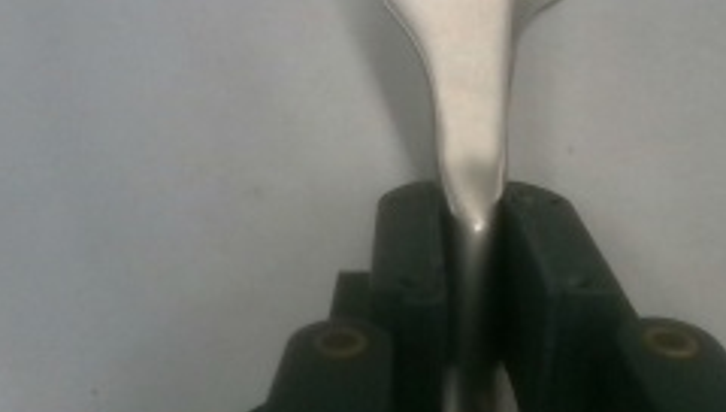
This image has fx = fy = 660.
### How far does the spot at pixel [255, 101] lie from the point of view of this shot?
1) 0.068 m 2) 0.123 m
2)

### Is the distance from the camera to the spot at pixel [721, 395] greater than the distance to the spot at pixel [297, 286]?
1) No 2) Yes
1)

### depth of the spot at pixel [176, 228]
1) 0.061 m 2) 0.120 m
2)

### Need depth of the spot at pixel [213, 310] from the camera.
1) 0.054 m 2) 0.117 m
2)

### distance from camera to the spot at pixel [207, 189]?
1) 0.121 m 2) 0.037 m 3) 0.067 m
1)

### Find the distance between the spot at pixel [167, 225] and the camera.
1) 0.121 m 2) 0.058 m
1)

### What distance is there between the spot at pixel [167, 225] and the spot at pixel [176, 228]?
0.002 m.

